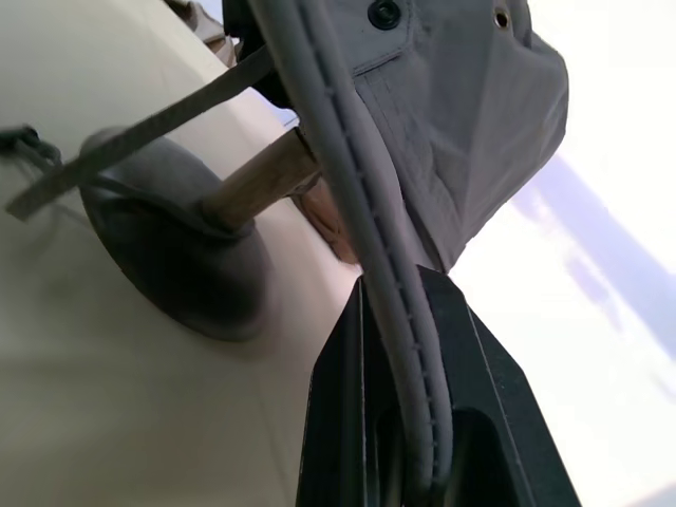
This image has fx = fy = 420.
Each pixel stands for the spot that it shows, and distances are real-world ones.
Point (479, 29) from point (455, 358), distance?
The segment joining point (479, 29) and point (455, 358) has a length of 11.3 centimetres.
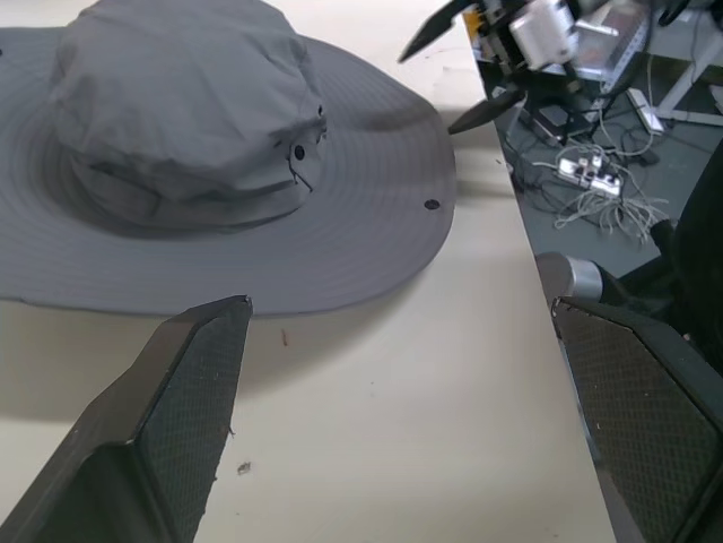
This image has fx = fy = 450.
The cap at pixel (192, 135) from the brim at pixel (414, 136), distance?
The segment joining the cap at pixel (192, 135) and the brim at pixel (414, 136) has a length of 16.1 centimetres.
